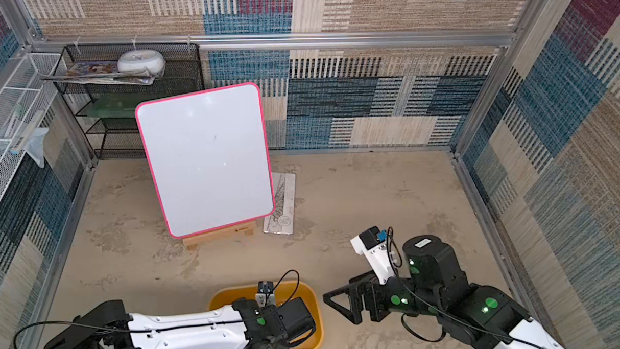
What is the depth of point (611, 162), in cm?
73.1
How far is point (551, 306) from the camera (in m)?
0.893
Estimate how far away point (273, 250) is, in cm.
102.7
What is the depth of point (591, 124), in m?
0.770
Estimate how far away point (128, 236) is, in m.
1.041
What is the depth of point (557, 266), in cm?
87.1
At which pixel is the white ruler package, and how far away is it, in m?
(280, 220), 1.056 m
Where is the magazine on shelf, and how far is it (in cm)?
(82, 73), 92.5 cm
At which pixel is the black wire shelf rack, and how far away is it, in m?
(103, 85), 0.815 m
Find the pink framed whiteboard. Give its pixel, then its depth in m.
(213, 144), 0.894 m
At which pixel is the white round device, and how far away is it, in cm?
(147, 62), 90.1 cm
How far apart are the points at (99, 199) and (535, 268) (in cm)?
116.4
